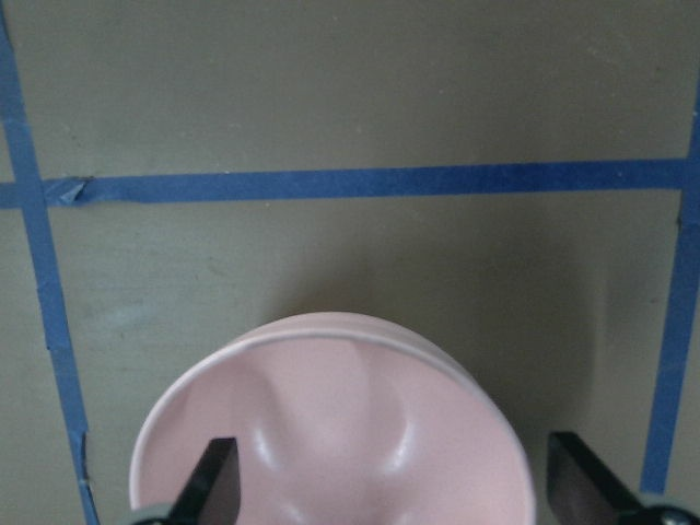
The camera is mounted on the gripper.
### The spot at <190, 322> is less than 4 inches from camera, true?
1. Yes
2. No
2

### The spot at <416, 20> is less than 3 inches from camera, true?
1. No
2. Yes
1

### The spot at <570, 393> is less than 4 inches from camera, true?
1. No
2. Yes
1

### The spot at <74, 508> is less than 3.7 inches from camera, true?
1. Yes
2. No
2

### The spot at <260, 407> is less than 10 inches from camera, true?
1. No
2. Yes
2

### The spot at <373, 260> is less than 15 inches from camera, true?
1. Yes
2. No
1

